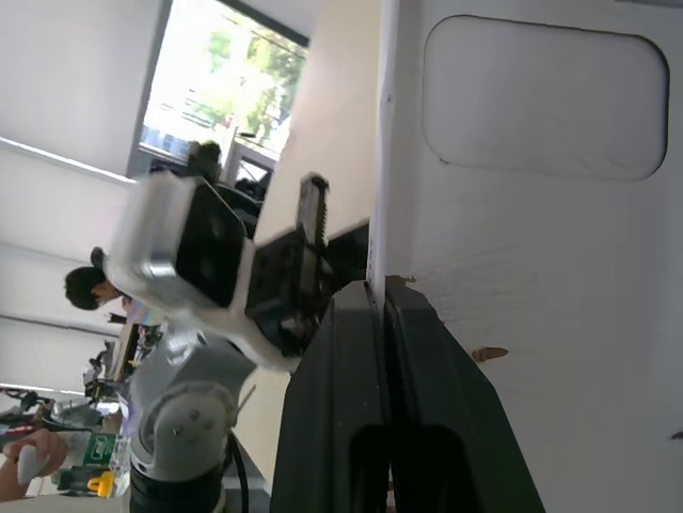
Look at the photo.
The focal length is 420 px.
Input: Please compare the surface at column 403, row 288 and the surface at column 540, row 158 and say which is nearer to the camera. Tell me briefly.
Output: the surface at column 403, row 288
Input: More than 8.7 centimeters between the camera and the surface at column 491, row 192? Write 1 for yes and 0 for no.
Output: 1
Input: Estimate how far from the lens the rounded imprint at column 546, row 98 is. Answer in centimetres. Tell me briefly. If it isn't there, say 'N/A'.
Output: I'd say 13.1 centimeters.
